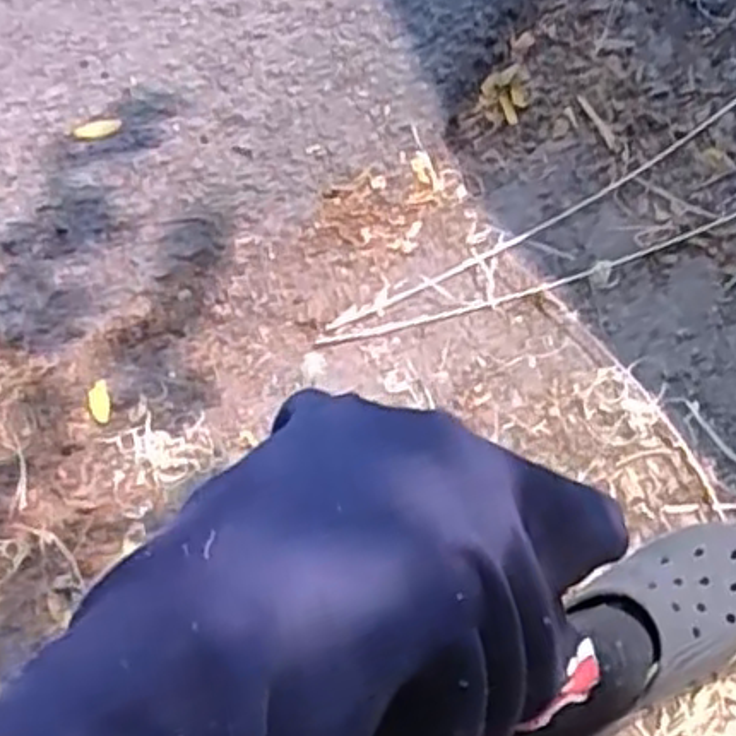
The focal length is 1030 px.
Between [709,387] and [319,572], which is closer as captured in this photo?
[319,572]

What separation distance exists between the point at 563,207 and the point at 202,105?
17.73 inches

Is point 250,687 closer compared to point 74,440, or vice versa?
point 250,687

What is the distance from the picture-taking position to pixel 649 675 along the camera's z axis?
0.77 metres

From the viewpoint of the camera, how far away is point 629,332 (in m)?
1.07

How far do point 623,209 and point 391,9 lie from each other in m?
0.40

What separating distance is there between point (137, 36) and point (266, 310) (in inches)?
17.48

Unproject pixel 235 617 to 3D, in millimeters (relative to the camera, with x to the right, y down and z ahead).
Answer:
(-44, 82, 352)

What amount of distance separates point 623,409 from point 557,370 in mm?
79

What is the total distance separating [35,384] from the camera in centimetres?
107.9

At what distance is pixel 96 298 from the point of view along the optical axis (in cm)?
113.1

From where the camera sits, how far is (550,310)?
108.6 cm

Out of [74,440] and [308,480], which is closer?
[308,480]

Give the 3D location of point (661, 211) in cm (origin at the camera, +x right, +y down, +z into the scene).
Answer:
(33.3, -17.7, 114.5)

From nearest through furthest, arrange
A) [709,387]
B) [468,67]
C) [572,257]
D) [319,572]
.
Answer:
[319,572]
[709,387]
[572,257]
[468,67]

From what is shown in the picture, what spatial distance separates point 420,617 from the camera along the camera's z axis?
35.1 centimetres

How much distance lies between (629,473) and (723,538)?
0.13 metres

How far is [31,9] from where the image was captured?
1379 mm

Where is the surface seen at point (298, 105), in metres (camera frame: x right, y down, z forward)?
(-0.082, -0.314, 1.217)

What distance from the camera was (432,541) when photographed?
0.36m

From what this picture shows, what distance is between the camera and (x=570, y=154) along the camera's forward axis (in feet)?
3.96

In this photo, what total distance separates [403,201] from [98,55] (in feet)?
1.45

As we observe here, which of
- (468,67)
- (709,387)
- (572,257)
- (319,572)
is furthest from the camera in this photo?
(468,67)
